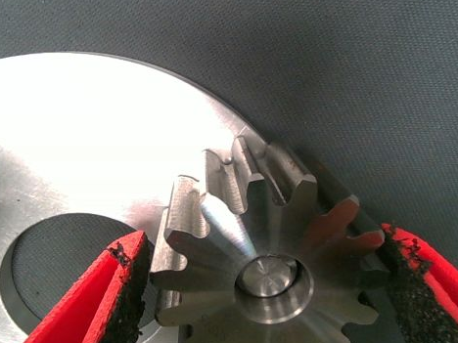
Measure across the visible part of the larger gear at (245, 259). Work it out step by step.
Actual size: about 4.4 cm
Opposite edges: (158, 240), (358, 284)
Size in pixels = sqrt((358 - 158)^2 + (284 - 240)^2) = 205 px
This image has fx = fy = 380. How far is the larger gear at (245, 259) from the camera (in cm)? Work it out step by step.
Depth = focal length * actual size / size in pixels = 380 * 4.4 / 205 = 8.2 cm
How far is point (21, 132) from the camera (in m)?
0.095
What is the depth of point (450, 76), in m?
0.107
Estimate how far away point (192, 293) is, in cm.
7.8
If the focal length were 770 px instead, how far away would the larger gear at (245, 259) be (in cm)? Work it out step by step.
Depth = focal length * actual size / size in pixels = 770 * 4.4 / 205 = 16.5 cm
